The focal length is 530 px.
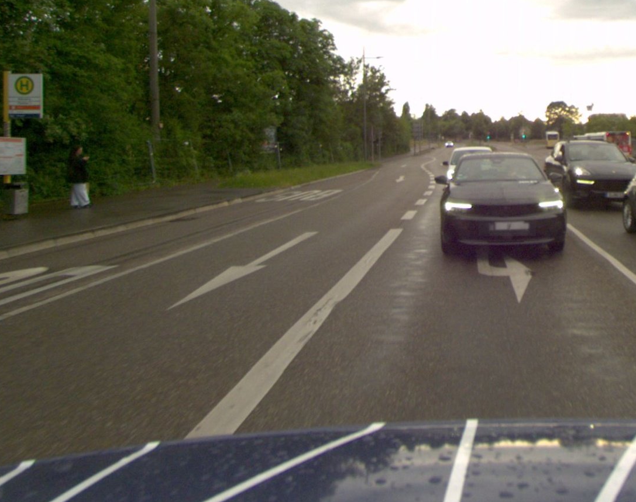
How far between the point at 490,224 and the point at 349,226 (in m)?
5.66

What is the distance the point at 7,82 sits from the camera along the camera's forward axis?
16282 millimetres

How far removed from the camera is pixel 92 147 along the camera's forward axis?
20.9 meters

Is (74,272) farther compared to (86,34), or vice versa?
(86,34)

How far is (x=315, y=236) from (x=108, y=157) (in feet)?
43.4

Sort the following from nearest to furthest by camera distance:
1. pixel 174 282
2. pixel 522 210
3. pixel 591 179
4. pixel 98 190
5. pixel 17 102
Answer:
1. pixel 522 210
2. pixel 174 282
3. pixel 591 179
4. pixel 17 102
5. pixel 98 190

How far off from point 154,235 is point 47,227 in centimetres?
228

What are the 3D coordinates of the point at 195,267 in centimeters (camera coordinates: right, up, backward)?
(-169, -18, -918)

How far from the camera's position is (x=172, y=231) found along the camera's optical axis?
13.6 m

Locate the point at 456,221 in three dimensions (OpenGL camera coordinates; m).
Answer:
(1.94, 0.37, -7.29)

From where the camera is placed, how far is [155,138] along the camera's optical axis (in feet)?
77.2

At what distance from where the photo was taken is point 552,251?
715 centimetres

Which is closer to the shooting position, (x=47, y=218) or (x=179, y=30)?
(x=47, y=218)

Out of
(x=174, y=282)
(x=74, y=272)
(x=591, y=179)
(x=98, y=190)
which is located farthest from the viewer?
(x=98, y=190)

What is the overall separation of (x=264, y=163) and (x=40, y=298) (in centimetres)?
2669

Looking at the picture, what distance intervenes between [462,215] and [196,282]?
3660 millimetres

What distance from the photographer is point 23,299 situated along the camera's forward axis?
8.09 m

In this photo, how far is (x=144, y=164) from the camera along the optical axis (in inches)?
968

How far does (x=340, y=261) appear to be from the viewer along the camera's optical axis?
8450 mm

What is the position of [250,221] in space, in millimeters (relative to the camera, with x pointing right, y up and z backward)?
(-1485, 793, -14501)

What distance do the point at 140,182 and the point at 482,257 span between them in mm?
19077

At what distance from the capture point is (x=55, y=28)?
1911 centimetres

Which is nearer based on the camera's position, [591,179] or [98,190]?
[591,179]
